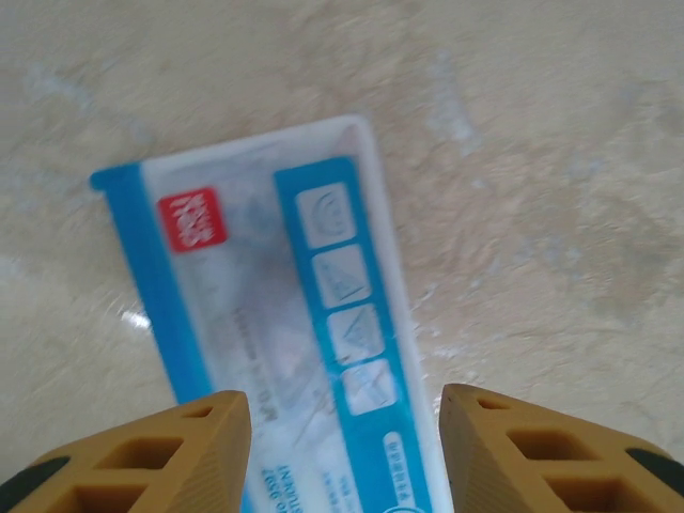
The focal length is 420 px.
How far does the spot at pixel <449, 333> lie from the point of view of this shot? A rough figure will do. Write numbers in words.
=> fifteen centimetres
So how far away from us is the spot at pixel <460, 297> in this picture? A rough figure will do. Write numbers in words.
=> fifteen centimetres
depth from camera for the case @ <268, 310>
A rough figure will do. Write numbers in words.
=> fourteen centimetres
How much is the distance from the spot at pixel <460, 297> to the case @ <268, 310>? A rough figure will do. Write numbers in words.
=> seven centimetres
How far do you reckon the spot at pixel <595, 361> is from the spot at pixel <110, 219>? A rough figure will do. Write numbers in words.
=> eighteen centimetres
